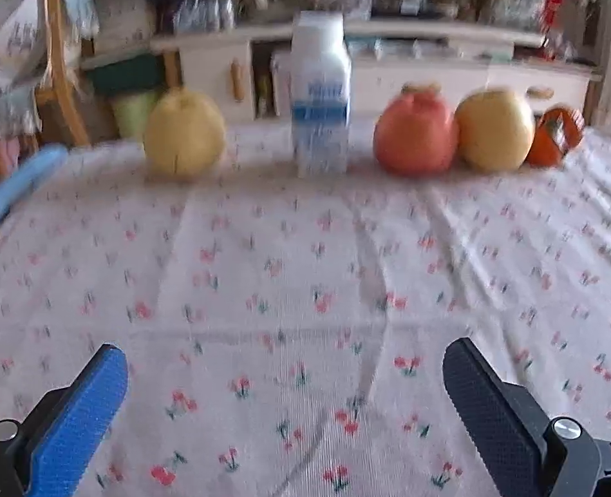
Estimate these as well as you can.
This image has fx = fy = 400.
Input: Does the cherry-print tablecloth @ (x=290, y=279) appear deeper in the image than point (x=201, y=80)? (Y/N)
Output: N.
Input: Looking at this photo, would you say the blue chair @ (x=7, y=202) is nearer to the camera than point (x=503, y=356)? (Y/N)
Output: N.
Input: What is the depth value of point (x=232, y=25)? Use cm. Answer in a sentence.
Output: The estimated depth of point (x=232, y=25) from the camera is 112.3 centimetres.
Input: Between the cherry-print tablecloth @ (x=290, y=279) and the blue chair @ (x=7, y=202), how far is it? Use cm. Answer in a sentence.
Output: The distance from the blue chair @ (x=7, y=202) to the cherry-print tablecloth @ (x=290, y=279) is 32.3 centimetres.
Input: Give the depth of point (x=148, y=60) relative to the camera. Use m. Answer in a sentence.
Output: Point (x=148, y=60) lies at roughly 1.219 metres from the camera.
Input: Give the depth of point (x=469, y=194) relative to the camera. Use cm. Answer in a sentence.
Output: From the lens, point (x=469, y=194) is about 31.6 centimetres away.
